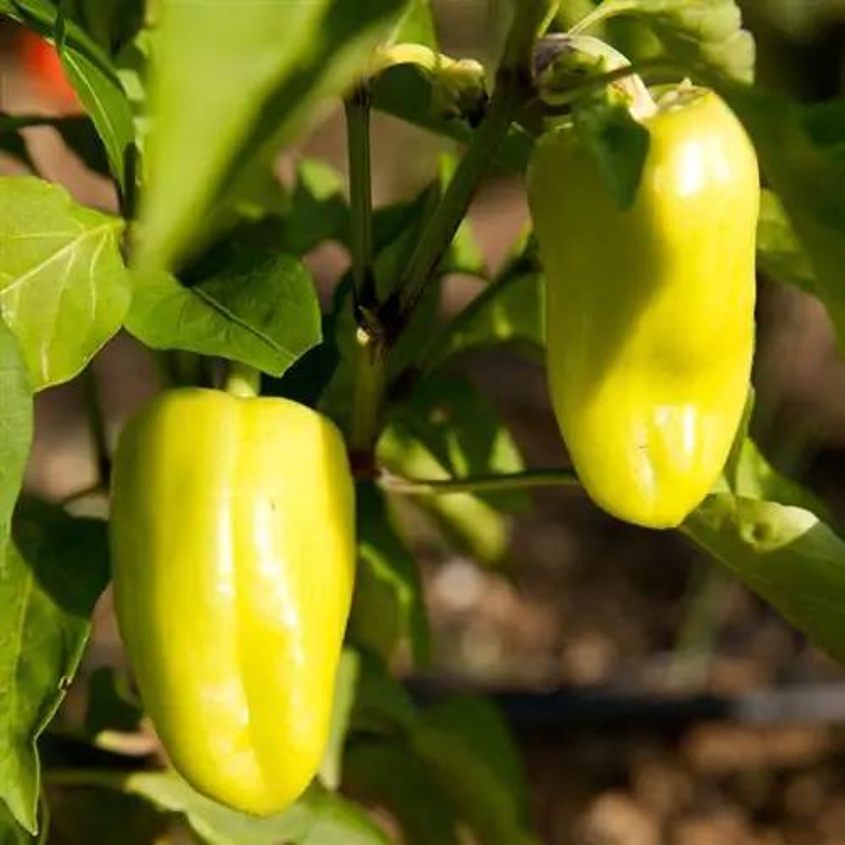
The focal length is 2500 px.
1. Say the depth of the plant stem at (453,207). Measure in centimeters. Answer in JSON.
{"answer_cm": 56.5}
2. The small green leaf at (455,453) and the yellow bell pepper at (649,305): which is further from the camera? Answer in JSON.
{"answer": "small green leaf"}
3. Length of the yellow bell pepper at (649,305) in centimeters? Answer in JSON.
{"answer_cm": 9.5}
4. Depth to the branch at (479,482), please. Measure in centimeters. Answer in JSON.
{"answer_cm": 64.6}
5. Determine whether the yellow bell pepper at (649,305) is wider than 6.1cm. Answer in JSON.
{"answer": false}
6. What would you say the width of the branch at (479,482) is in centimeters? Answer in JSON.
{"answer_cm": 0.4}
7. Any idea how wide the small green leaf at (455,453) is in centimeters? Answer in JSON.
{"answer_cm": 3.4}
